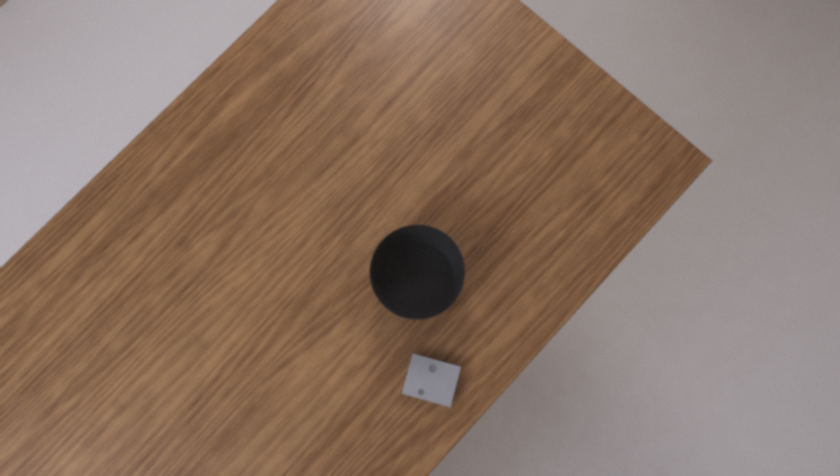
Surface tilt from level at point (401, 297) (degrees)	0°
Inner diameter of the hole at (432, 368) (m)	0.013 m
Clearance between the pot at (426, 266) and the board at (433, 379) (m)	0.057 m
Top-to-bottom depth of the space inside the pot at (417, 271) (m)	0.063 m
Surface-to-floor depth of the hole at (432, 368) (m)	0.004 m
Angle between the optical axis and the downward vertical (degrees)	11°
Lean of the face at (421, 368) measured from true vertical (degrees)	90°
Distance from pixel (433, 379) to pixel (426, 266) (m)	0.182 m
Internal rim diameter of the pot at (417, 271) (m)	0.147 m
